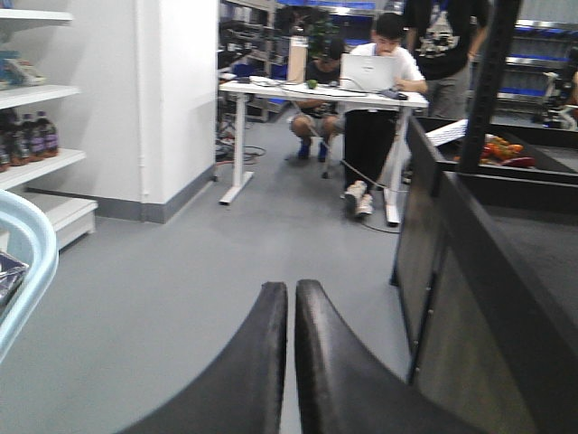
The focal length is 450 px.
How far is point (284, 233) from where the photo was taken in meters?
2.552

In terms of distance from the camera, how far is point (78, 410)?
1.285 m

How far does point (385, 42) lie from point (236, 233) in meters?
1.491

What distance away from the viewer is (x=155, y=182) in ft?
8.150

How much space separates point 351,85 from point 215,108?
1.005 metres

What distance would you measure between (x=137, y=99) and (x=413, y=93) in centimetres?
162.5

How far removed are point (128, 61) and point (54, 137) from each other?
521 millimetres

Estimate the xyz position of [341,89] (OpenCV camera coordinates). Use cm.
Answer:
(33.6, -70.4, 280.4)

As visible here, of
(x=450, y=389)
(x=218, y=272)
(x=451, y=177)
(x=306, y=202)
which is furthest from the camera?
(x=306, y=202)

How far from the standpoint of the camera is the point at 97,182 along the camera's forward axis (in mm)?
2525

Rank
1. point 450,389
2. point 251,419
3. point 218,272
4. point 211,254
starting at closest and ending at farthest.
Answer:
1. point 251,419
2. point 450,389
3. point 218,272
4. point 211,254

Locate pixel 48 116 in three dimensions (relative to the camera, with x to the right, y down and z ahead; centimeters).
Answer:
(-127.9, -46.2, 241.5)

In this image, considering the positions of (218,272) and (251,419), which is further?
(218,272)

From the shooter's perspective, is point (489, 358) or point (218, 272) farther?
point (218, 272)

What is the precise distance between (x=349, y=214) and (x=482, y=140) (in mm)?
1788

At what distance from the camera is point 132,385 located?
1394mm

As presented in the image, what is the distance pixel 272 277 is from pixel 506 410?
143.6 centimetres

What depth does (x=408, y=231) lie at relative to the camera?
6.114 ft

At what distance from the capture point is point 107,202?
2558 millimetres

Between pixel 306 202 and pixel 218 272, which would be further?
pixel 306 202

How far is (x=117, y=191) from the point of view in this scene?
2.525 metres

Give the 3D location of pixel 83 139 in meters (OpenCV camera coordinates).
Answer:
(-1.106, -0.341, 2.444)

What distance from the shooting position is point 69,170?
251.8cm
